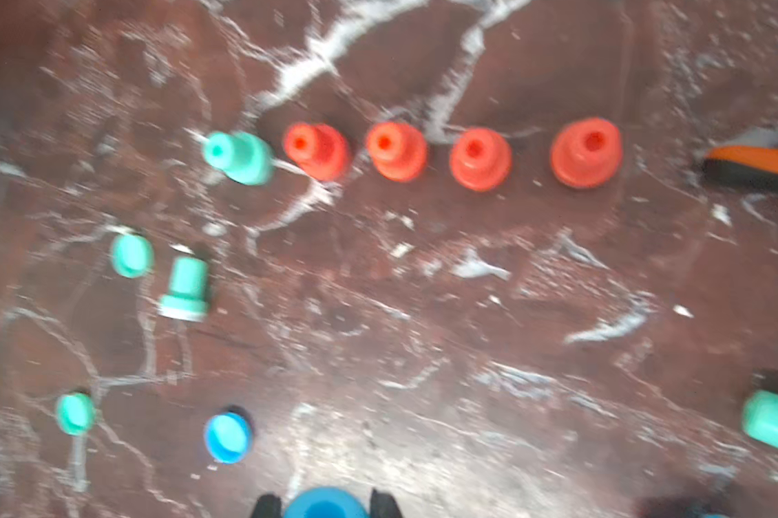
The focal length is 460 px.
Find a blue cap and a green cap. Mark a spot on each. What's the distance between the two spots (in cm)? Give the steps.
Blue cap: pixel (225, 429), depth ≈ 28.5 cm
Green cap: pixel (133, 252), depth ≈ 31.1 cm
Offset across the image ≈ 12.2 cm
Depth offset = 31.1 − 28.5 = 2.6 cm
Straight-line distance = √(offset across the image² + depth offset²) = √(12.2² + 2.6²) = 12.5 cm
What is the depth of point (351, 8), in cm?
25.4
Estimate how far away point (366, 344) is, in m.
0.254
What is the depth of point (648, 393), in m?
0.204
